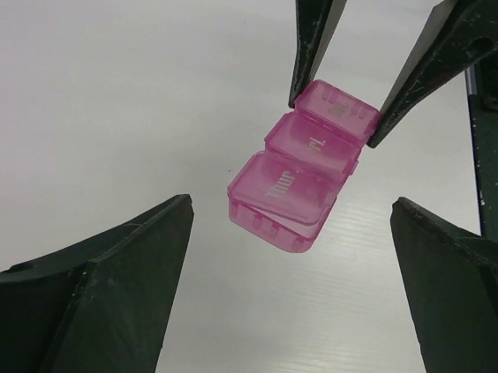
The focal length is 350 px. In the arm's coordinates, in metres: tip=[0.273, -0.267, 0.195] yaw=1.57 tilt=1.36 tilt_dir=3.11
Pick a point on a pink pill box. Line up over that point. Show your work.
Pink pill box: pixel (283, 192)
Going straight down, the gripper lands at: (289, 206)
Error right in the picture ≈ -0.004 m
Error up in the picture ≈ 0.000 m
Picture right, in the arm's axes = (cos(yaw), sin(yaw)) = (cos(1.57), sin(1.57)) = (0.001, 1.000)
Picture up, in the arm's axes = (-sin(yaw), cos(yaw)) = (-1.000, 0.001)
Move = error right * picture right + error up * picture up = -0.004 * (0.001, 1.000) + 0.000 * (-1.000, 0.001) = (0.000, -0.004) m
New position = tip + move = (0.273, -0.267) + (0.000, -0.004) = (0.273, -0.271) m
Distance to move = sqrt(0.000^2 + (-0.004)^2) = 0.004 m
Lined up to begin with (within 0.02 m)? 0.004 < 0.02, so yes
